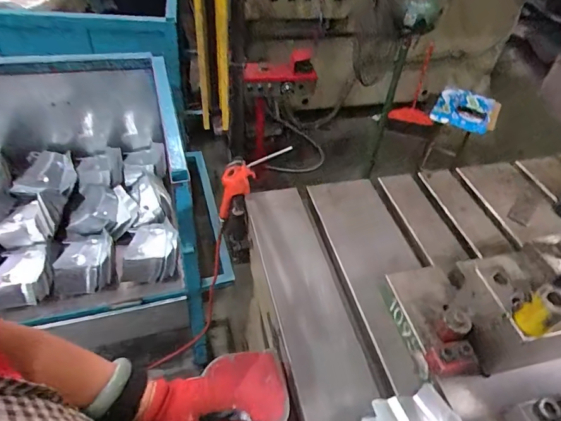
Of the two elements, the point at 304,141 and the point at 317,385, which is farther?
the point at 304,141

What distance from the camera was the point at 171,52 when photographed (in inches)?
51.08

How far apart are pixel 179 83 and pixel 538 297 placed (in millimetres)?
1348

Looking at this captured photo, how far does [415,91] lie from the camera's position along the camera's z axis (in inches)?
92.43

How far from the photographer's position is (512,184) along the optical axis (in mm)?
882

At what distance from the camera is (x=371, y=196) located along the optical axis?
2.562ft

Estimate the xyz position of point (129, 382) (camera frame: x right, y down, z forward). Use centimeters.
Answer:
(-17.0, 19.3, 44.1)

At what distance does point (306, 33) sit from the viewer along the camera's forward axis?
177.3 centimetres

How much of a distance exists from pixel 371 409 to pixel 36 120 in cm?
112.8

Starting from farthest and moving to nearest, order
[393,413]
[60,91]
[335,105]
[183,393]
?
[335,105]
[60,91]
[393,413]
[183,393]

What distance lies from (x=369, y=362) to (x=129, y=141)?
1033 mm

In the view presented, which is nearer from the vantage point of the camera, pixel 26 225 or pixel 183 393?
pixel 183 393

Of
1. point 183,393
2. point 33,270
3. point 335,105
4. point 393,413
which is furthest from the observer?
point 335,105

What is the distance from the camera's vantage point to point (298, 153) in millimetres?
2341

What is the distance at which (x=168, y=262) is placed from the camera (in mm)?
986

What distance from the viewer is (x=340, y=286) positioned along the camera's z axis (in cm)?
67.7

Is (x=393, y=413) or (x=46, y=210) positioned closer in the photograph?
(x=393, y=413)

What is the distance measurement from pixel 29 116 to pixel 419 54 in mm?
1870

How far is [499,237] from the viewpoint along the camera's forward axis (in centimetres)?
76.9

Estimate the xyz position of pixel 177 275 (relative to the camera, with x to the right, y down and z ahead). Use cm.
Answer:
(-27.0, 17.0, 103.2)

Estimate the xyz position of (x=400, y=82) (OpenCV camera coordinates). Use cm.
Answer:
(69.8, -74.2, 227.6)

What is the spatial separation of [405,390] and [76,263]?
77.7 cm

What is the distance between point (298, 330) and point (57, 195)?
2.736 ft
